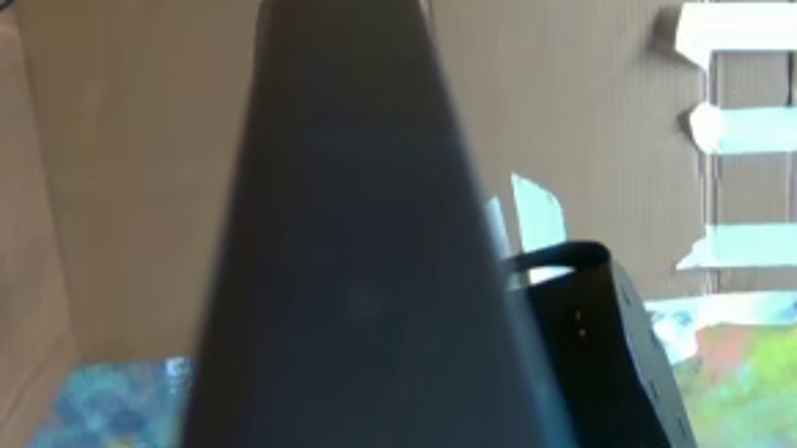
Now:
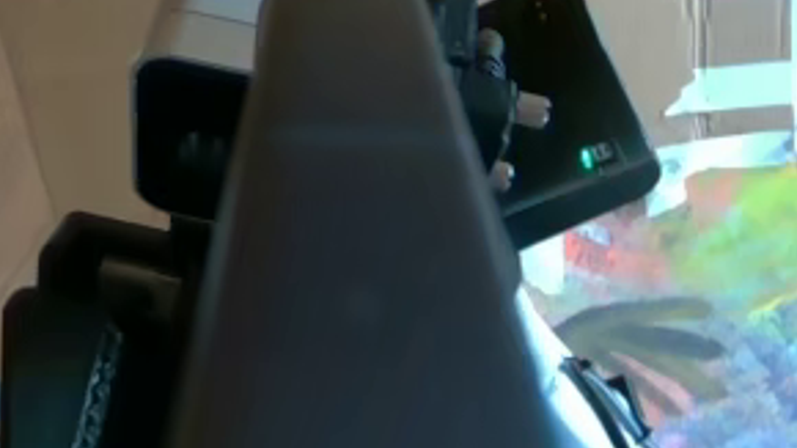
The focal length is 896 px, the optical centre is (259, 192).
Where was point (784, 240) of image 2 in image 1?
[796, 400]
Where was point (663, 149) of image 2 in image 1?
[675, 302]
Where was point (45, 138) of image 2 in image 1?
[72, 249]
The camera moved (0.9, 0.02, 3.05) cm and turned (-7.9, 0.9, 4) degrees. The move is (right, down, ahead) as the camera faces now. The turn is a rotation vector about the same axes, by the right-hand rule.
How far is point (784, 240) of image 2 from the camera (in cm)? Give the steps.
In image 1: (796, 400)
Lens distortion: small
Without the rotation = (796, 400) rotated by (7.9, -0.9, -4) degrees = (776, 236)
Parallax in x = 776 - 784 = -8 px, too small to triangulate
Depth ≈ 108.3 cm
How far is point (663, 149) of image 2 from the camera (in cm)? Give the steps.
In image 1: (675, 302)
Lens distortion: small
Without the rotation = (675, 302) rotated by (7.9, -0.9, -4) degrees = (658, 149)
Parallax in x = 658 - 663 = -5 px, too small to triangulate
Depth ≈ 103.6 cm
